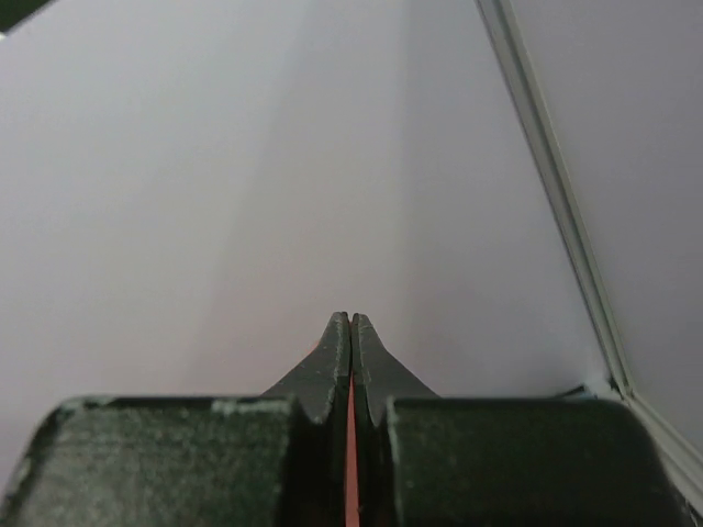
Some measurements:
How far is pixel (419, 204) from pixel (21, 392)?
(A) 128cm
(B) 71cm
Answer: (B) 71cm
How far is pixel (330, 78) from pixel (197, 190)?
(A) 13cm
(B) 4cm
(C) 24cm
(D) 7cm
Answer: (C) 24cm
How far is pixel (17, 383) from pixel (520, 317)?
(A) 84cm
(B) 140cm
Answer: (A) 84cm
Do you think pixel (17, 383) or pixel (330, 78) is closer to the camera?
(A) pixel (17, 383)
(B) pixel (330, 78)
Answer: (B) pixel (330, 78)
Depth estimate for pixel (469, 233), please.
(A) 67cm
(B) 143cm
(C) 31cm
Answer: (A) 67cm
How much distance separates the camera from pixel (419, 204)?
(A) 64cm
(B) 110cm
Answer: (A) 64cm
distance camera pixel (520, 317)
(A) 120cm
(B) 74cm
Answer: (B) 74cm
